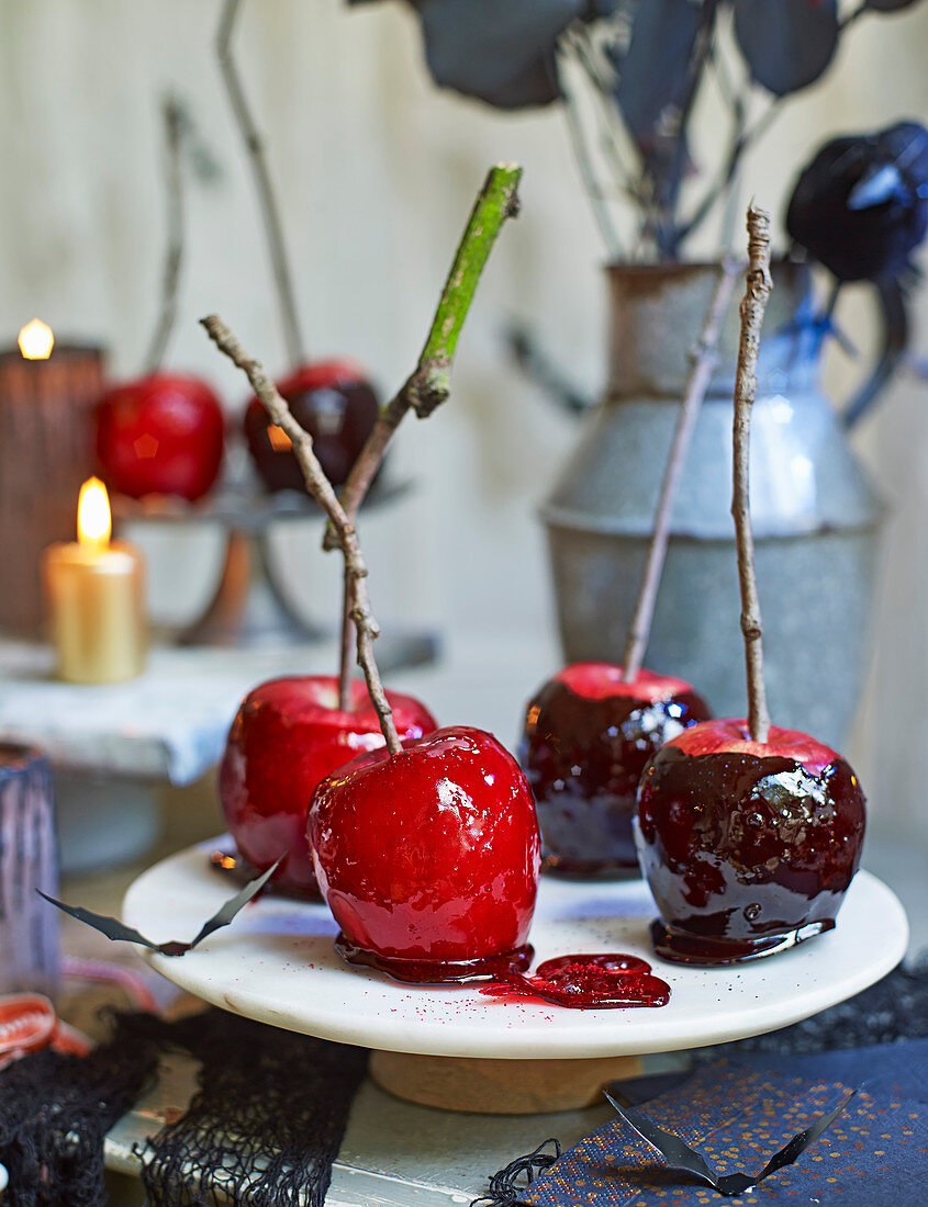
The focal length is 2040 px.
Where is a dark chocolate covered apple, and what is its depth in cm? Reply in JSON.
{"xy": [750, 774], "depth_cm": 66.7}
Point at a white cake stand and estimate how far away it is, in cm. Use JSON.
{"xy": [480, 1025], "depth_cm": 63.8}
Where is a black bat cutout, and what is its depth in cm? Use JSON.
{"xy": [700, 1165], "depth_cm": 64.5}
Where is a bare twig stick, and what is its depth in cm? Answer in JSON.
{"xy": [435, 351], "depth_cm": 69.9}
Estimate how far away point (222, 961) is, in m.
0.69
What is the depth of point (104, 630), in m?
0.98
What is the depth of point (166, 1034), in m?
0.78
